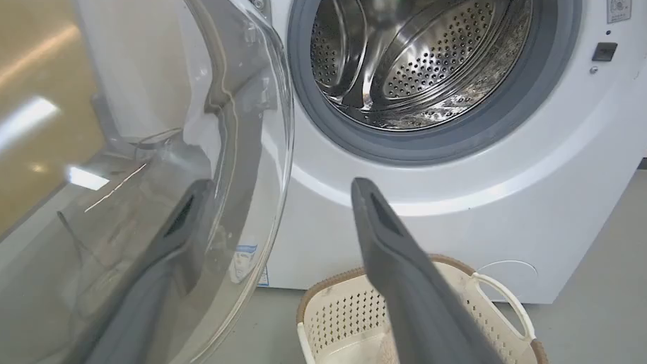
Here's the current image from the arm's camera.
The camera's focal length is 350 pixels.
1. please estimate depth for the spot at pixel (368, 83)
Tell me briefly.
Roughly 33 inches.
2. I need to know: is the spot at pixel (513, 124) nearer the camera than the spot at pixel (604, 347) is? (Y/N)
Y
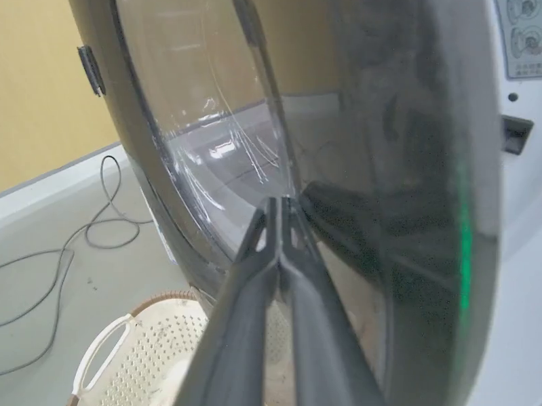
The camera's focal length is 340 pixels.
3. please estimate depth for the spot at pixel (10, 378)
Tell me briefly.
Roughly 24 inches.
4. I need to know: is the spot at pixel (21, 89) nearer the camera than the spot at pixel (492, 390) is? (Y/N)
N
